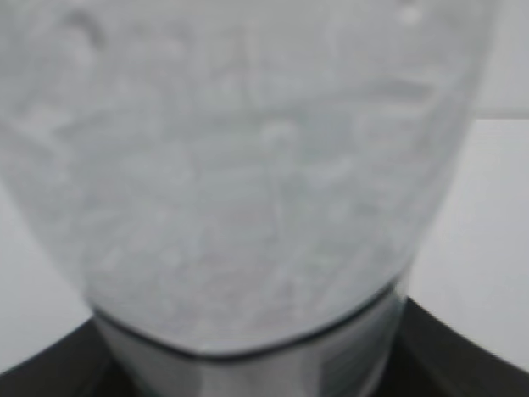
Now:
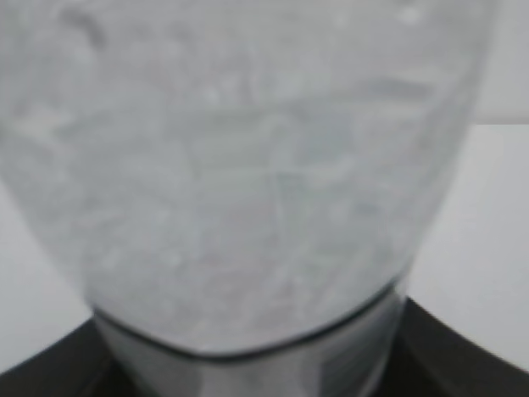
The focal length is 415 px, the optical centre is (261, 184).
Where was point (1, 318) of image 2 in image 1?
[14, 301]
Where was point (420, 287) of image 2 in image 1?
[429, 278]
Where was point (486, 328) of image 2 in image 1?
[494, 319]
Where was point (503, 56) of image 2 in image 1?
[515, 49]
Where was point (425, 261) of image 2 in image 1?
[434, 253]
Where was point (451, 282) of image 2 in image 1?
[460, 273]
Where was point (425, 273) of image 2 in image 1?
[434, 264]
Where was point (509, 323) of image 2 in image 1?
[517, 314]
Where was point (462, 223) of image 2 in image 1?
[472, 216]
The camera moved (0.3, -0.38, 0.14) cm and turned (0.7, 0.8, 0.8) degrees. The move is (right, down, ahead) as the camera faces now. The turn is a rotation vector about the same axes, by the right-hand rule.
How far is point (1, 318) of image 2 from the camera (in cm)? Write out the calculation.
Match in image 1: (14, 301)
Lens distortion: small
Without the rotation = (14, 301) rotated by (-0.7, -0.8, -0.8) degrees = (7, 311)
Parallax in y = 311 - 318 = -7 px, too small to triangulate
Depth ≈ 26.4 cm
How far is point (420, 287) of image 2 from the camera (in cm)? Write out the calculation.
Match in image 1: (429, 278)
Lens distortion: small
Without the rotation = (429, 278) rotated by (-0.7, -0.8, -0.8) degrees = (424, 280)
Parallax in y = 280 - 287 = -7 px, too small to triangulate
Depth ≈ 26.6 cm
